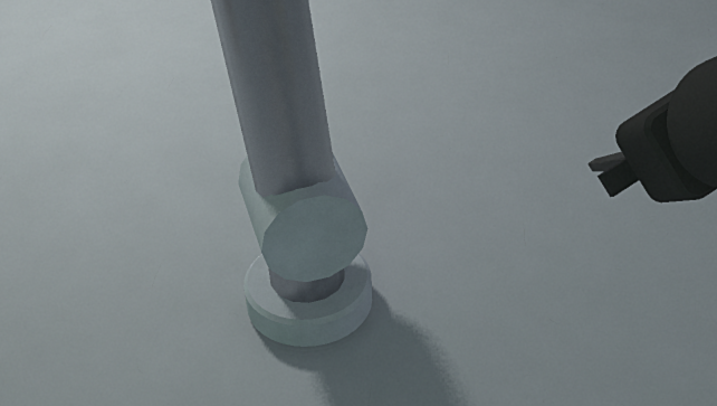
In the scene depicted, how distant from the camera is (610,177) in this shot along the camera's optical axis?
43.5 cm

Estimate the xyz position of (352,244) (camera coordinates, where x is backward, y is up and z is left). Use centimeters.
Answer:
(-74.7, -3.6, 0.5)

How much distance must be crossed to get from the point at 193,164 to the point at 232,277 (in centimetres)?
20.8

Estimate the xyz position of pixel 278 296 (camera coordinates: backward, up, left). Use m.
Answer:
(-0.802, -0.087, 0.074)

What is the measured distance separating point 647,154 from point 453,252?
0.494 metres

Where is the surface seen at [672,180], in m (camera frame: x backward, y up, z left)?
(-0.398, 0.010, -0.145)

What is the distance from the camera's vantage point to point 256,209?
735mm

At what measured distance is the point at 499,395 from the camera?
74.8cm

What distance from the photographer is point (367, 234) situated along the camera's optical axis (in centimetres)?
92.2

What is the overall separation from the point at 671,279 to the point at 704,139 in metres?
0.529

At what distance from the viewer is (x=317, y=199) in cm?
70.7

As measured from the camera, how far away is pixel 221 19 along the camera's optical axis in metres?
0.628

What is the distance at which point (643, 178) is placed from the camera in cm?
42.7

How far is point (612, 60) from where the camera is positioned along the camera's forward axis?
3.915 feet

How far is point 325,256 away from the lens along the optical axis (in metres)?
0.746

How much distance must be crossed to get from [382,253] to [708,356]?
32.6 centimetres
